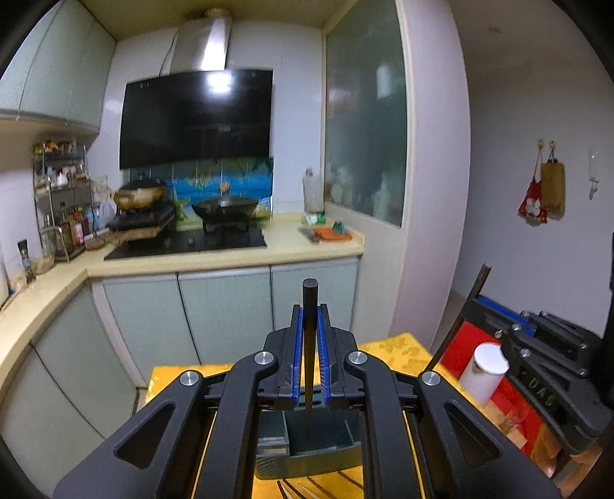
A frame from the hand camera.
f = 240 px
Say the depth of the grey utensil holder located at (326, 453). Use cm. The grey utensil holder located at (326, 453) sits about 20.2 cm away.
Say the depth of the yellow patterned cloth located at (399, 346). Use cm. The yellow patterned cloth located at (399, 346) sits about 54.0 cm away.
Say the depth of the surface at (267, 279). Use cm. The surface at (267, 279) sits about 90.3 cm away.
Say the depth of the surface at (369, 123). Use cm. The surface at (369, 123) sits about 83.6 cm away.
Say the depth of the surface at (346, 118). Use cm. The surface at (346, 118) sits about 101.9 cm away.
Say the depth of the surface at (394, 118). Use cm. The surface at (394, 118) sits about 67.6 cm away.
